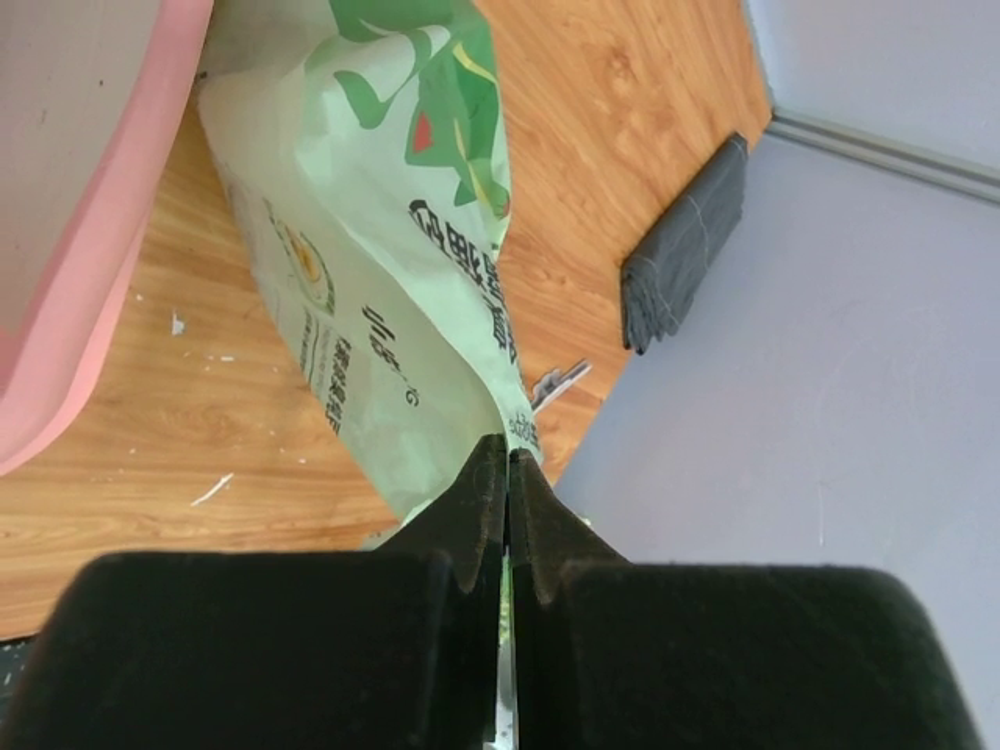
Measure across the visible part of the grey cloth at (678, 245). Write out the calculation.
True size ≈ 29.0 cm
Opposite edges: (625, 342), (740, 136)
Size in the image = sqrt((740 - 625)^2 + (342 - 136)^2) = 236 px
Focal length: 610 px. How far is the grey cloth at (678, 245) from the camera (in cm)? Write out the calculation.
Distance from the camera = focal length * true size / size in the image = 610 * 29.0 / 236 = 75.0 cm
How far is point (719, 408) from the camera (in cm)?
85.0
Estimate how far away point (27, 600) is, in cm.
37.3
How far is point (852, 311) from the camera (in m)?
0.788
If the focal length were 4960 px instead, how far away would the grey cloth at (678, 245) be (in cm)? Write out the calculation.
Distance from the camera = focal length * true size / size in the image = 4960 * 29.0 / 236 = 609.5 cm
